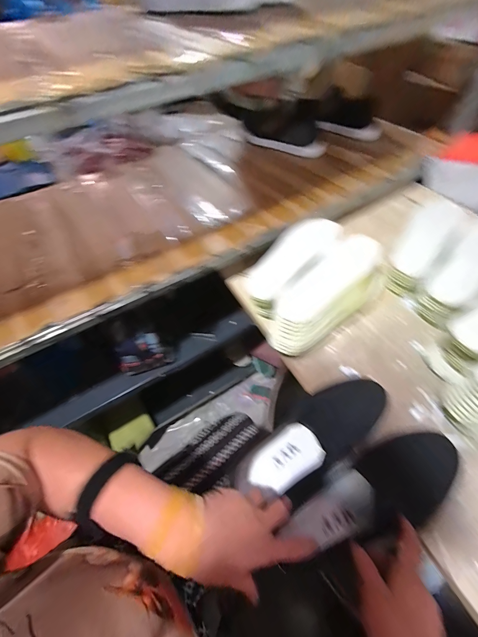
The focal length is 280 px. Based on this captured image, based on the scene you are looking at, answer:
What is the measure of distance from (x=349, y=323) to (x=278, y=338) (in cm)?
15.8

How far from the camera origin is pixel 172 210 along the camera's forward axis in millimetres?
660

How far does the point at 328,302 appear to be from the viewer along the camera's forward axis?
1.556 feet

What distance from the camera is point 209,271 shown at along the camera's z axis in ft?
1.76

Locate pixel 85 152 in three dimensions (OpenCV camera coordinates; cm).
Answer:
(-42.6, -46.2, 77.9)

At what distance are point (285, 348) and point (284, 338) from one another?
20 mm

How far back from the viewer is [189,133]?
86.4 cm

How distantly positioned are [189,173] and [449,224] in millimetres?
600

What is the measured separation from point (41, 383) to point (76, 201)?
0.47 metres

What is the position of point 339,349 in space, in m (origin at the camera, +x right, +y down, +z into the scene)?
(0.185, 0.057, 0.517)

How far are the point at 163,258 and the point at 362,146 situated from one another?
625mm

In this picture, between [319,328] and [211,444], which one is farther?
[211,444]

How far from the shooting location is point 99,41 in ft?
1.81

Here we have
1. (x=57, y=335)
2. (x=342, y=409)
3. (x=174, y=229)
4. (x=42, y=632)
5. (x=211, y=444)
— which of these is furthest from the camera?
(x=174, y=229)

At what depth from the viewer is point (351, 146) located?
757 mm

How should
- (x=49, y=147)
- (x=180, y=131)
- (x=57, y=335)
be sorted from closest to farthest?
(x=57, y=335) → (x=49, y=147) → (x=180, y=131)

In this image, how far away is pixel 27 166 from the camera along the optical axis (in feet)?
2.66

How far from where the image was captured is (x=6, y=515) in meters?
0.23

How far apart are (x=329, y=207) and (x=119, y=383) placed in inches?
26.27

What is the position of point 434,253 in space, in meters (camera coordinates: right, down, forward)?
(0.371, -0.122, 0.532)

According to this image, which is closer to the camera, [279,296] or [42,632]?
[42,632]

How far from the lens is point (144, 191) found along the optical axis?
0.69 meters

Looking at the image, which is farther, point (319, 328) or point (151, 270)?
point (151, 270)
